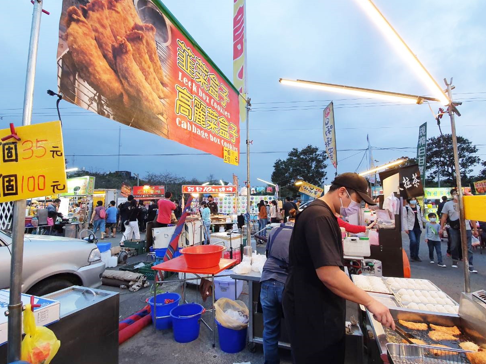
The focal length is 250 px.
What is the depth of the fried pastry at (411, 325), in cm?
201.6
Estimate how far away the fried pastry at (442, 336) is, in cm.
186.2
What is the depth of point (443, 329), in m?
1.944
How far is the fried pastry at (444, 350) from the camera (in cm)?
152.6
